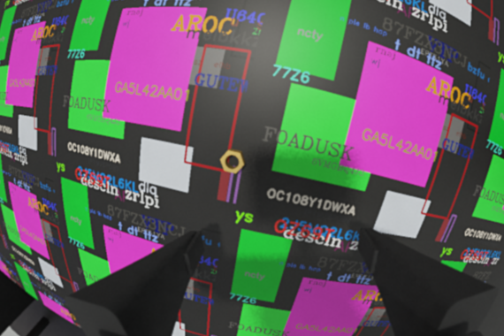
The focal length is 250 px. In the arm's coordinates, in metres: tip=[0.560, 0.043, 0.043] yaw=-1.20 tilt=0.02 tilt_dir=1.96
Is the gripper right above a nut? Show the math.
Nut: at (228, 165)
Where the gripper would land: (281, 216)
Error right in the image ≈ -0.032 m
Error up in the image ≈ 0.036 m
Image right, in the arm's axes = (cos(yaw), sin(yaw)) = (cos(-1.20), sin(-1.20)) = (0.362, -0.932)
Image up, in the arm's axes = (-sin(yaw), cos(yaw)) = (0.932, 0.362)
Move = error right * image right + error up * image up = -0.032 * (0.362, -0.932) + 0.036 * (0.932, 0.362) = (0.022, 0.043) m
Goal = tip + move = (0.560, 0.043) + (0.022, 0.043) = (0.582, 0.086) m
Length of the move = sqrt(0.022^2 + 0.043^2) = 0.048 m
Lined up (within 0.02 m)? 0.048 >= 0.02, so no
